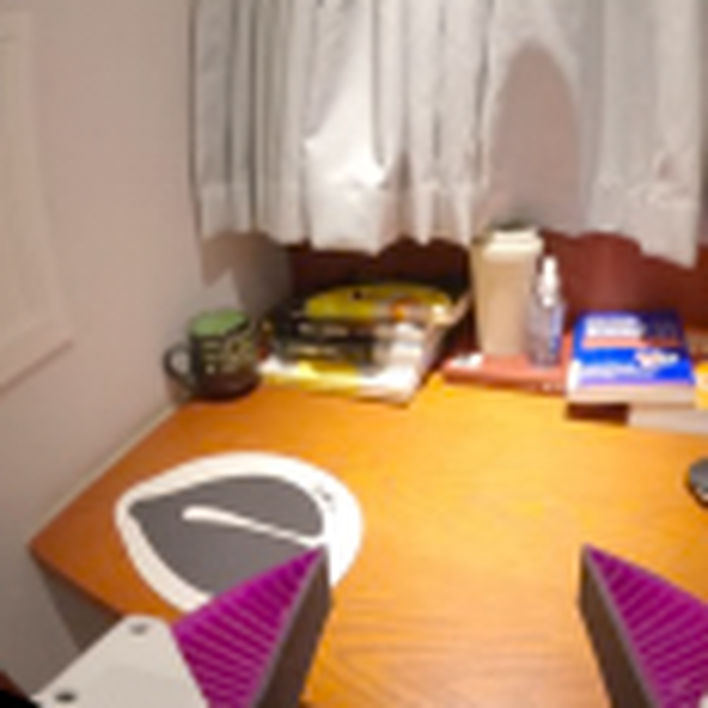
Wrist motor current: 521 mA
Prompt: From the camera's point of view, which is nearer: the wooden table at (497, 521) or point (149, 338)?
Response: the wooden table at (497, 521)

Prompt: What is the depth value of the white container at (515, 289)? Answer in centimeters.
Response: 62.6 cm

Prompt: distance camera point (405, 100)
Answer in centimeters.
Response: 51.8 cm

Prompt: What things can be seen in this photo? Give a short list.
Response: Mug, books, tall lidded cup, clear bottle, grey and white leaf-shaped item, curtain, wooden desk, gripper fingers

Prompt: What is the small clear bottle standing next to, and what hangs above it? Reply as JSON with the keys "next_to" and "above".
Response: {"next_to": "tall cream cup with a lid", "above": "curtain"}

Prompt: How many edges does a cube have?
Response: Twelve

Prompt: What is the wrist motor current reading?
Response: The wrist motor current is 521 mA.

Prompt: Point (27, 302) from the white container at (515, 289), distance? Answer in centimeters.
Response: 55.3 cm

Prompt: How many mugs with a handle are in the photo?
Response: One

